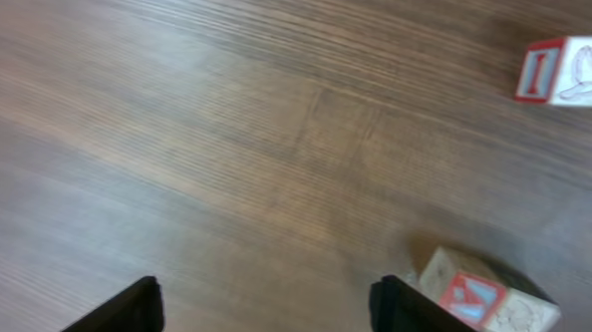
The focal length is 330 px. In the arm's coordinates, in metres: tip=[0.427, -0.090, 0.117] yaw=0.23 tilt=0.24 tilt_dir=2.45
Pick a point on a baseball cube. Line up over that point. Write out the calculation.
Baseball cube: pixel (555, 81)
Going straight down, the gripper lands at: (297, 181)
Gap right in the picture ≈ 0.120 m
Gap up in the picture ≈ 0.063 m
Picture right, in the arm's axes = (cos(yaw), sin(yaw)) = (cos(0.23), sin(0.23)) = (0.974, 0.228)
Picture up, in the arm's axes = (-sin(yaw), cos(yaw)) = (-0.228, 0.974)
Move = gap right * picture right + gap up * picture up = 0.120 * (0.974, 0.228) + 0.063 * (-0.228, 0.974) = (0.103, 0.089) m
Goal = tip + move = (0.427, -0.090) + (0.103, 0.089) = (0.530, -0.001) m
Distance to move = sqrt(0.103^2 + 0.089^2) = 0.136 m
Lined up before moving (within 0.02 m)? 0.136 >= 0.02, so no
